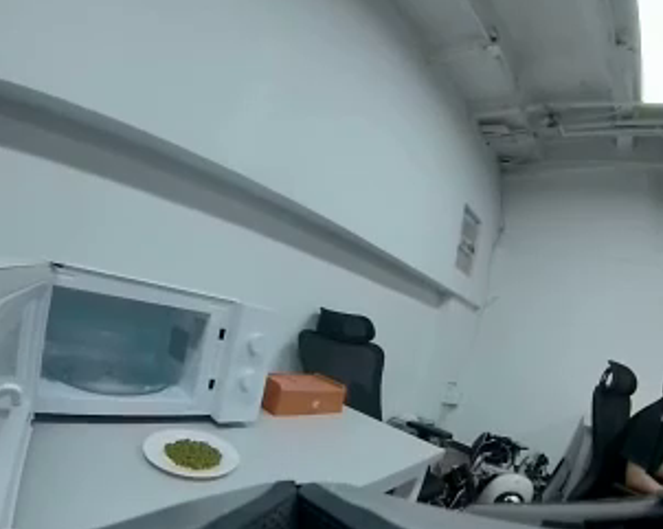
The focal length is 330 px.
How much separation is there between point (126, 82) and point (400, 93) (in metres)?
1.62

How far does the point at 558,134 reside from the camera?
2638 mm

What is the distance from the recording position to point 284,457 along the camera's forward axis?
0.52 m

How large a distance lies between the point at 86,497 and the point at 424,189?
92.75 inches

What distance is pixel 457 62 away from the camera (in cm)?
240.9

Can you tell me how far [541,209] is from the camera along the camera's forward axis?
10.680 feet

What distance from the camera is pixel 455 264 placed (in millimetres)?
2740

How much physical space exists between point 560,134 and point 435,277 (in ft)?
5.74

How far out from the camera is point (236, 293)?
1.40 metres

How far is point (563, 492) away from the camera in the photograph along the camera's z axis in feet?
5.89

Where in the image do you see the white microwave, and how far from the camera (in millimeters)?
(132, 347), 702 millimeters

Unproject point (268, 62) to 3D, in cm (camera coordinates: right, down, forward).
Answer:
(-24.4, -86.2, 132.2)

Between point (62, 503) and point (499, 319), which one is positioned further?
point (499, 319)

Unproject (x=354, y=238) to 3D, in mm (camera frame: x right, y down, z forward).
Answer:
(125, -145, 1826)

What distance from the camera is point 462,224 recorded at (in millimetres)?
2780

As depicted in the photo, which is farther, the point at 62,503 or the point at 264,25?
the point at 264,25

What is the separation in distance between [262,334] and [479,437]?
2.52m

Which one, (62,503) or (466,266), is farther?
(466,266)
